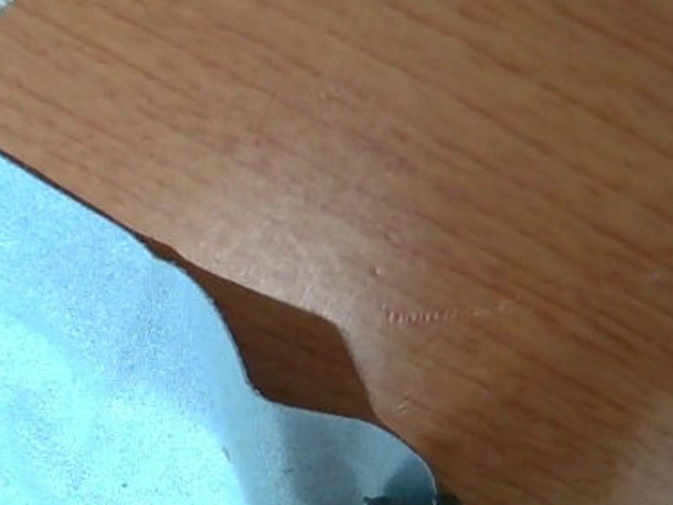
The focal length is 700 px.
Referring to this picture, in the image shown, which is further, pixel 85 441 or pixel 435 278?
pixel 85 441

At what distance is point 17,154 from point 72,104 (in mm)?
11

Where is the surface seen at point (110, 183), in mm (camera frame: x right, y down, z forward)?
(-28, -9, 92)

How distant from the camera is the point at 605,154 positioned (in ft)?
0.238

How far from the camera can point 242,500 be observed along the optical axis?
0.100 metres

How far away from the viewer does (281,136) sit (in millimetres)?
83

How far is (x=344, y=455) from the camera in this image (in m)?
0.092

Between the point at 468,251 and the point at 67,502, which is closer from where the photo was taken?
the point at 468,251

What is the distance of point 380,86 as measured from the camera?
0.254 feet

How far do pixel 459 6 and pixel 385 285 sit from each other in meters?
0.032

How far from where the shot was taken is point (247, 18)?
0.080m

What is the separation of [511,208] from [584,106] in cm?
1.3

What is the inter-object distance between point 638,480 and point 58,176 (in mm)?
83

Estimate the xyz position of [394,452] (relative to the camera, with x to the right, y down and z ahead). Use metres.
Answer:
(0.008, 0.026, 0.090)

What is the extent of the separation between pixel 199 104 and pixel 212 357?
0.107ft

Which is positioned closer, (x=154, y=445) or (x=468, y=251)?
(x=468, y=251)

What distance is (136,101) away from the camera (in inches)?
3.42

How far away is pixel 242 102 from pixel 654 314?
0.053m

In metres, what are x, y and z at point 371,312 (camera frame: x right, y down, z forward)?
(0.004, 0.007, 0.086)

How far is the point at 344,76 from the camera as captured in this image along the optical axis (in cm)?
7.8

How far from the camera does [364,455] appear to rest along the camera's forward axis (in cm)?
9.2
